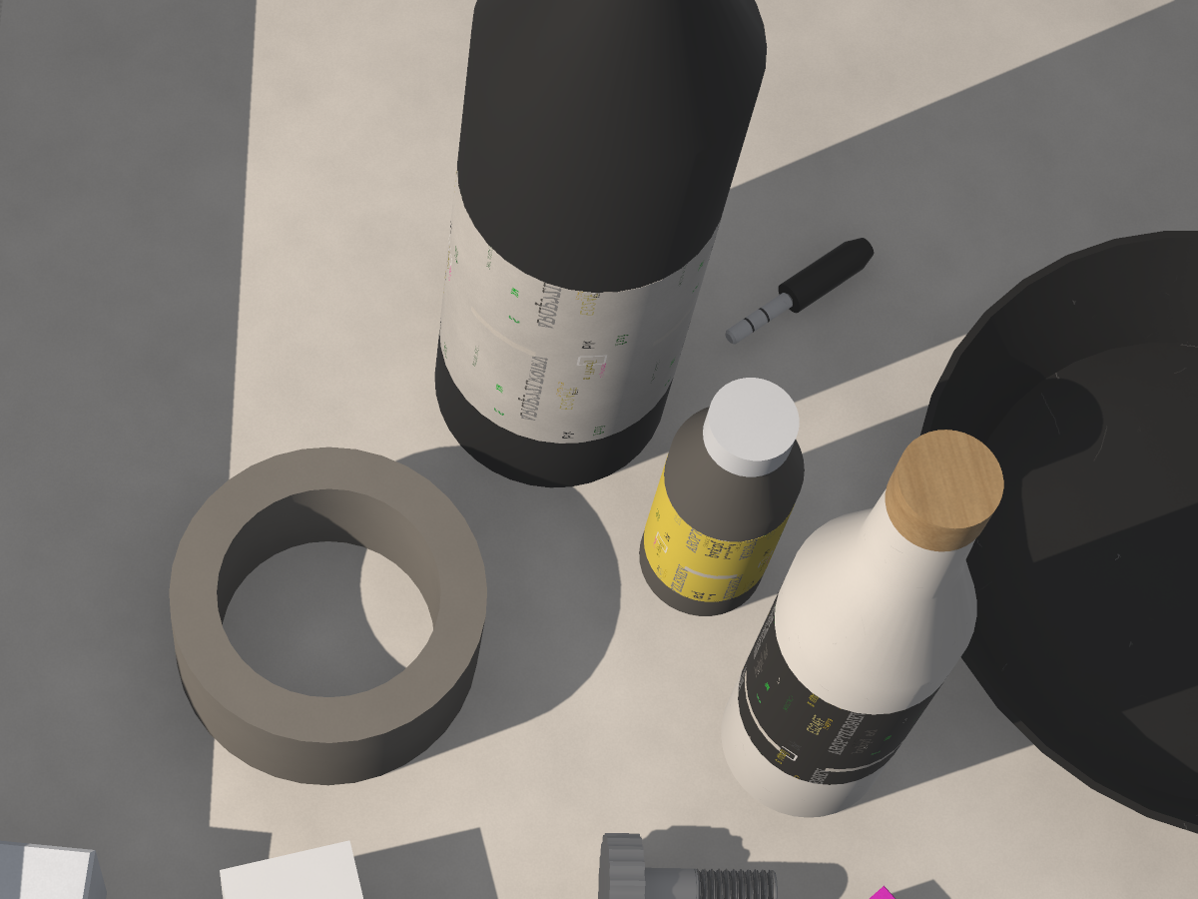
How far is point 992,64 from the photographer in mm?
1050

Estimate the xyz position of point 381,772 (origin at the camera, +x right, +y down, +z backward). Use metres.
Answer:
(-0.076, 0.113, -0.896)

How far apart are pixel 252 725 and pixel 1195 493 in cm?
37.0

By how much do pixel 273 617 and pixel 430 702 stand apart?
0.09 m

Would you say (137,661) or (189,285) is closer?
(137,661)

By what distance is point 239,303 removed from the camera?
969 mm

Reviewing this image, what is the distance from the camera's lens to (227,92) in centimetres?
100.7

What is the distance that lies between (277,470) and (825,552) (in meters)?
0.21

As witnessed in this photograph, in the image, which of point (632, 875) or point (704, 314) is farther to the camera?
point (704, 314)

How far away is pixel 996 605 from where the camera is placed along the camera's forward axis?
94.6 cm

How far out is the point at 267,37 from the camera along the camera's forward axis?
3.343 feet

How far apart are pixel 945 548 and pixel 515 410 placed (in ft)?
0.73

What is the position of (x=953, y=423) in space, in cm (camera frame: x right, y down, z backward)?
(13.1, -1.0, -94.7)

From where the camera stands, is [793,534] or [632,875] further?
[793,534]

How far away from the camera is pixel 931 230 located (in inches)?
39.94

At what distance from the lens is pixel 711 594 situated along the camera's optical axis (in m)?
0.92

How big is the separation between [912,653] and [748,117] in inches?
6.62

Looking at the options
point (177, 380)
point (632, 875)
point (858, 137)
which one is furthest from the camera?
point (858, 137)

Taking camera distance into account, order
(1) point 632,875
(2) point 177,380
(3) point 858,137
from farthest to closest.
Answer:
(3) point 858,137
(2) point 177,380
(1) point 632,875

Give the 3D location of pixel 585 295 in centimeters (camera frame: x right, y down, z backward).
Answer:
(-0.4, -4.9, -81.3)

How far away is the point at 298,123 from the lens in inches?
39.54

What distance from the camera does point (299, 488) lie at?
34.99 inches

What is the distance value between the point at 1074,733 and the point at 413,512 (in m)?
0.25
